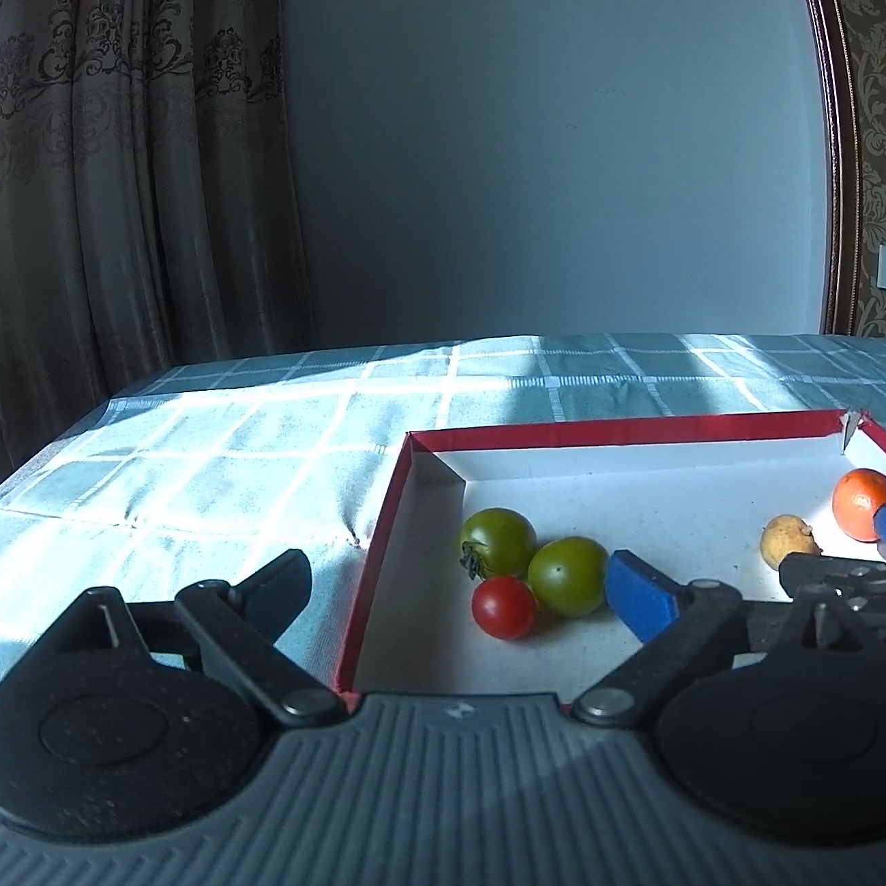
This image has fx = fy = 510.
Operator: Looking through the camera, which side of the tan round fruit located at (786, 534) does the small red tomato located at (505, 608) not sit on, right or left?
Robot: right
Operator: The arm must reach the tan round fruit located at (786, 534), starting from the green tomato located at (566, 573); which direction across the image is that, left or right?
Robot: right
